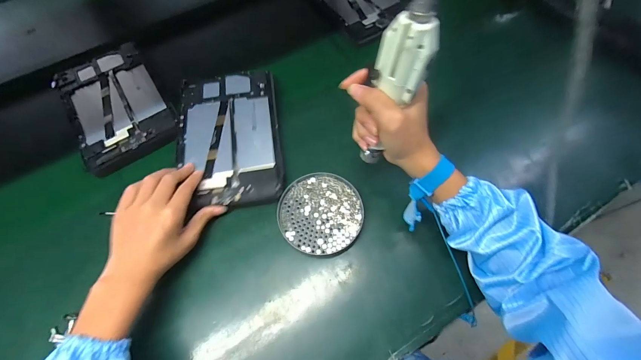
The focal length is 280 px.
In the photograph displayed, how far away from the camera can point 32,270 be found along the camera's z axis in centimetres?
48.6

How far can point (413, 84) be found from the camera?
0.843ft

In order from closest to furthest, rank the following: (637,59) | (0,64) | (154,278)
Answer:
(154,278) → (637,59) → (0,64)

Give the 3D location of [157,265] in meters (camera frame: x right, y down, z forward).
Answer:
(-0.186, 0.097, 0.324)

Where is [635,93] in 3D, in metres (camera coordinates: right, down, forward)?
(0.561, -0.154, 0.508)

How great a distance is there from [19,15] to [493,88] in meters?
1.123

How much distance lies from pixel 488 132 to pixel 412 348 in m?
0.503

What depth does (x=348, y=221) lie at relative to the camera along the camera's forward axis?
1.248 feet

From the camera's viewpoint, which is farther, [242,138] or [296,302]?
[242,138]

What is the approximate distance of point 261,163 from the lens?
0.410 meters

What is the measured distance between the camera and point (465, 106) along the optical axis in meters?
0.685

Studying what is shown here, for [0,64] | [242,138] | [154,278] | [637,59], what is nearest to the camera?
[154,278]

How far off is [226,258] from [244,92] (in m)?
0.269

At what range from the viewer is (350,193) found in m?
0.395

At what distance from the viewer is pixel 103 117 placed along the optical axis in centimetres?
47.6

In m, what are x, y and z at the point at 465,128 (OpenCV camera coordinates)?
(0.352, -0.125, 0.689)

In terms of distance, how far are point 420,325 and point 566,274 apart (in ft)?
0.520

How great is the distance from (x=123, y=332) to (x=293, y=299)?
0.180m

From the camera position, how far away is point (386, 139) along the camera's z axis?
295 mm

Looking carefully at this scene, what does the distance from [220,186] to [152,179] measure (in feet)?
0.271

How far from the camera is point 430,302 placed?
0.342 m

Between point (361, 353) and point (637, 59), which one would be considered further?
point (637, 59)
